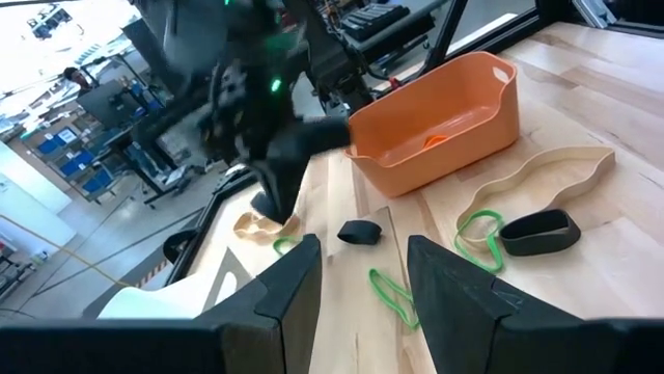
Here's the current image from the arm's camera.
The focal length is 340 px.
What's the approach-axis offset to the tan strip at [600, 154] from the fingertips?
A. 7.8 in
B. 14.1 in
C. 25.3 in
A

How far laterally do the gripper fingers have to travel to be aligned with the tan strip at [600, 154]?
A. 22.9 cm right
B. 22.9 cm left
A

